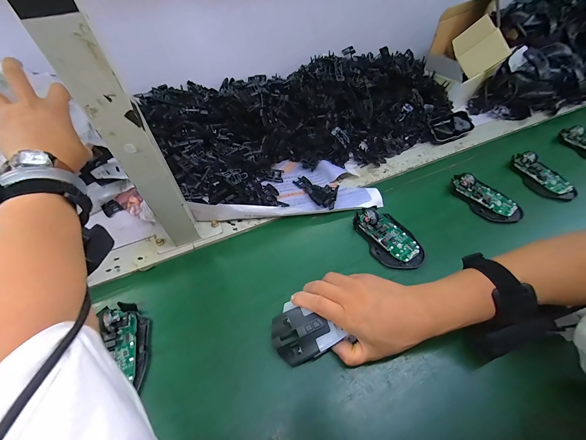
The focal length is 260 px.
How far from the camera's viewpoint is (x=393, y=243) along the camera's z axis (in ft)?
1.255

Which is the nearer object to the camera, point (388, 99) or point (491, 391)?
point (491, 391)

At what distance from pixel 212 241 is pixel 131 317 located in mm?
139

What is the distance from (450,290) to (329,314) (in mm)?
126

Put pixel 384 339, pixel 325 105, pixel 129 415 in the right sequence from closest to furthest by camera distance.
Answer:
pixel 129 415 → pixel 384 339 → pixel 325 105

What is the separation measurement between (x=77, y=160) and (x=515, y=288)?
0.492 m

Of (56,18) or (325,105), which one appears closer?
(56,18)

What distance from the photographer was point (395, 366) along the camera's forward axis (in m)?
0.286

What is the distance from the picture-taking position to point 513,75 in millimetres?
657

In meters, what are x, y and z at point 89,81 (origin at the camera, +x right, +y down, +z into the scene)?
(-0.161, -0.110, 0.202)

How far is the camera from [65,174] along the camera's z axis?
25.3 centimetres

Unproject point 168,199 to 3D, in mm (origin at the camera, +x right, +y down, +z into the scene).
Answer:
(-154, -25, 314)

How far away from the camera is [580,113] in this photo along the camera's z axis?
685 mm

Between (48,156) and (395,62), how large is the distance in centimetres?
63.9

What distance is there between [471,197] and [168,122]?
0.538 meters

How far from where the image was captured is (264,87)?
0.506 metres

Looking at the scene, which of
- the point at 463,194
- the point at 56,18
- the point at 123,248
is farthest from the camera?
the point at 463,194

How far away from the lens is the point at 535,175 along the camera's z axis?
476 millimetres

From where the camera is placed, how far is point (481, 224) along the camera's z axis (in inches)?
16.62

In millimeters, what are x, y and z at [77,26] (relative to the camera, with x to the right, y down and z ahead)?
(-150, -134, 178)

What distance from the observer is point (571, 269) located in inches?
9.71

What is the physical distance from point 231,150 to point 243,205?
0.153 meters

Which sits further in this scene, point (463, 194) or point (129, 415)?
point (463, 194)
